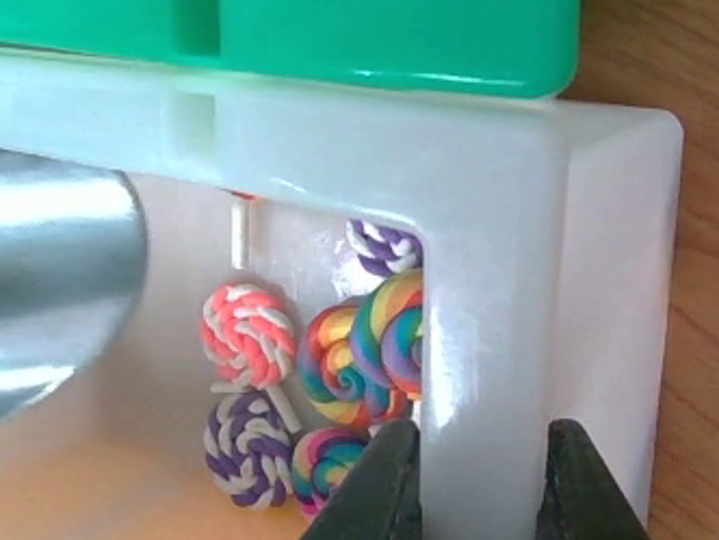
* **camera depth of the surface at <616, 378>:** 12 centimeters
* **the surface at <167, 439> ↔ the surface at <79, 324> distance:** 6 centimeters
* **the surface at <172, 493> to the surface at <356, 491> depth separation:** 13 centimeters
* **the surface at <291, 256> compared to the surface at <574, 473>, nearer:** the surface at <574, 473>
